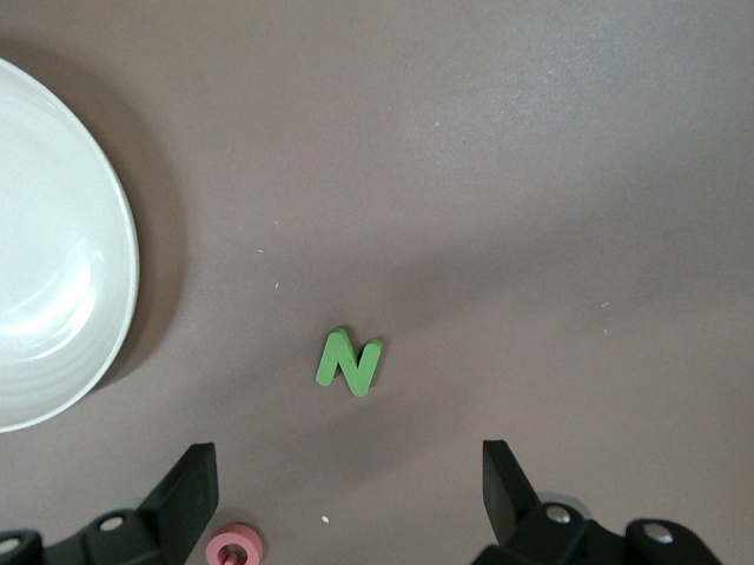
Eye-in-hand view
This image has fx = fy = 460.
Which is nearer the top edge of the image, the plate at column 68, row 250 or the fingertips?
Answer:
The plate at column 68, row 250 is nearer the top of the image than the fingertips.
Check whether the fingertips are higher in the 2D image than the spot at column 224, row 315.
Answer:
No.
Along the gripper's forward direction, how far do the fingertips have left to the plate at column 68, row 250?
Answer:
8.7 centimeters more.
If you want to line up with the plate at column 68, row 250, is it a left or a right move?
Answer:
The plate at column 68, row 250? left.
